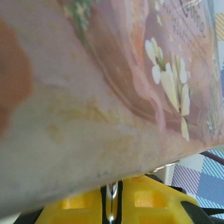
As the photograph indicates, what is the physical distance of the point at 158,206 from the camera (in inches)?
2.74

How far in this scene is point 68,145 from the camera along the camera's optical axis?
56 millimetres

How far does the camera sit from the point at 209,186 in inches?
24.37

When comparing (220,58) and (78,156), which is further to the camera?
(220,58)

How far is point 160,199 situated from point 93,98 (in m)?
0.045

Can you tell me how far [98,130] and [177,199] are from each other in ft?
0.121

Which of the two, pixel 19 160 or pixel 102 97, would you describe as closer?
pixel 19 160

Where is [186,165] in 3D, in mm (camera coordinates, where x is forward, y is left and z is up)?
(659, -270, -191)

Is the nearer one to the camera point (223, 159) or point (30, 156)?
point (30, 156)

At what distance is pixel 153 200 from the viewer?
7.1cm

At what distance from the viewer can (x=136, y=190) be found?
7.1 cm

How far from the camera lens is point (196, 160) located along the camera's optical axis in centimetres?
64.0

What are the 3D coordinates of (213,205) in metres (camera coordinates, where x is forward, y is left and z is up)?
(0.614, -0.343, -0.315)

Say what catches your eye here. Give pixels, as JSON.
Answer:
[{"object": "key", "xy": [112, 206]}]

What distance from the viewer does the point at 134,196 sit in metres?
0.068

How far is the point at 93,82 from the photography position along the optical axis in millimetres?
65
